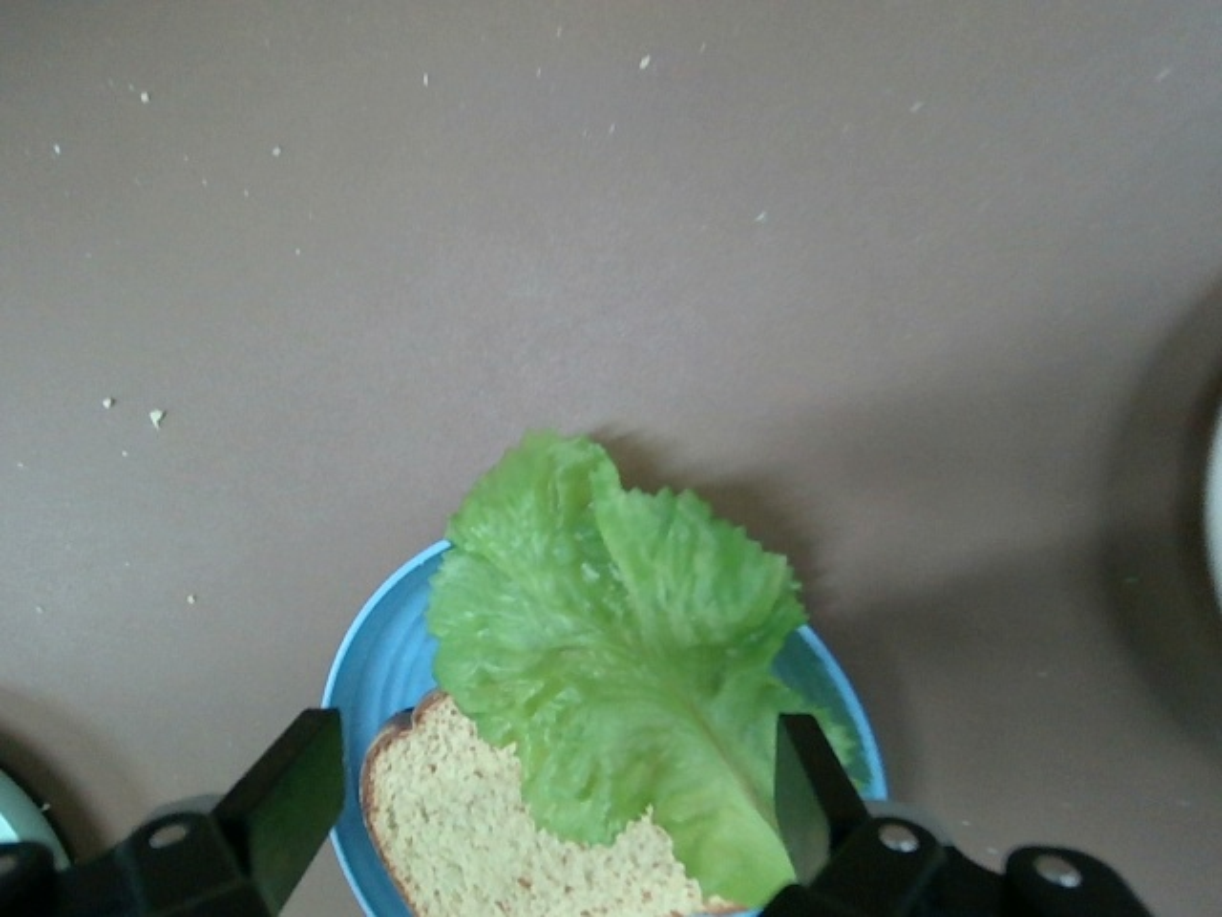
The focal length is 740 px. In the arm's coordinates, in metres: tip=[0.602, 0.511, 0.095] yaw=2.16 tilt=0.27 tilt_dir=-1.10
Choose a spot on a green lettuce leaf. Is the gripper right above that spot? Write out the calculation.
Green lettuce leaf: at (608, 621)
Going straight down, the gripper lands at: (626, 650)
Offset right in the image ≈ -0.005 m
Offset up in the image ≈ 0.008 m
Image right, in the arm's axes = (cos(yaw), sin(yaw)) = (cos(2.16), sin(2.16)) = (-0.556, 0.831)
Image up, in the arm's axes = (-sin(yaw), cos(yaw)) = (-0.831, -0.556)
Move = offset right × image right + offset up × image up = -0.005 × (-0.556, 0.831) + 0.008 × (-0.831, -0.556) = (-0.004, -0.009) m
Target = tip + move = (0.602, 0.511) + (-0.004, -0.009) = (0.598, 0.502) m
Length of the move = √((-0.004)² + (-0.009)²) = 0.010 m
Lined up (within 0.02 m)? 0.010 < 0.02, so yes
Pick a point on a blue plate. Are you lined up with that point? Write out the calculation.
Blue plate: at (379, 679)
Going straight down, the gripper lands at: (626, 650)
Offset right in the image ≈ -0.097 m
Offset up in the image ≈ -0.026 m
Image right, in the arm's axes = (cos(yaw), sin(yaw)) = (cos(2.16), sin(2.16)) = (-0.556, 0.831)
Image up, in the arm's axes = (-sin(yaw), cos(yaw)) = (-0.831, -0.556)
Move = offset right × image right + offset up × image up = -0.097 × (-0.556, 0.831) + (-0.026) × (-0.831, -0.556) = (0.076, -0.066) m
Target = tip + move = (0.602, 0.511) + (0.076, -0.066) = (0.678, 0.445) m
Length of the move = √(0.076² + (-0.066)²) = 0.101 m
Lined up (within 0.02 m)? 0.101 ≥ 0.02, so no
